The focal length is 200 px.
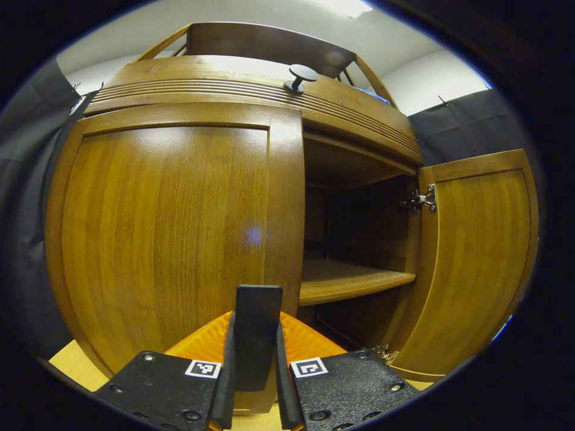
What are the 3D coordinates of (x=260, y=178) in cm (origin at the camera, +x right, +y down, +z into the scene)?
(-2.4, -3.9, 17.2)

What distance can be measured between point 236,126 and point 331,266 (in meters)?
0.392

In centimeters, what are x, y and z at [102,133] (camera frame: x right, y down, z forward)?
(-20.0, -11.0, 11.9)

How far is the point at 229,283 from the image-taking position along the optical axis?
0.518ft

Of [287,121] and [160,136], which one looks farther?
[287,121]

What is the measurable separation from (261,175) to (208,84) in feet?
0.521

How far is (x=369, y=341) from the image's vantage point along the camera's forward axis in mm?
350

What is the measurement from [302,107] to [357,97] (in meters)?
0.140

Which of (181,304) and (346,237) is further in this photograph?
(346,237)

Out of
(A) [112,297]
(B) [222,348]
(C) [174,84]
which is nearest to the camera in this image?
(B) [222,348]

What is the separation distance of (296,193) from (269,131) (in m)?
0.074

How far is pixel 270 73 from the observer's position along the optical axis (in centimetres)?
20.5

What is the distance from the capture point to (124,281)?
12.4cm

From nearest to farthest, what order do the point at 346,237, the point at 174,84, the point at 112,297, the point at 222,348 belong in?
the point at 222,348, the point at 112,297, the point at 174,84, the point at 346,237

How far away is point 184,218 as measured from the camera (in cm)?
15.1

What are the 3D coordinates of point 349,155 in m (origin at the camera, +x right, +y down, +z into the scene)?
(0.098, -0.103, 0.272)

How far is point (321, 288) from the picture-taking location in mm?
239

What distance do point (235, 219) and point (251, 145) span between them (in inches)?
3.19

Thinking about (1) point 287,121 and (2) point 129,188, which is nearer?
(2) point 129,188

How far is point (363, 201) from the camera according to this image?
465 millimetres

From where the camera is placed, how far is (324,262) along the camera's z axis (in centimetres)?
49.2

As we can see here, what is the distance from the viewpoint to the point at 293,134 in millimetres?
179

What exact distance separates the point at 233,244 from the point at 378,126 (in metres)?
0.302
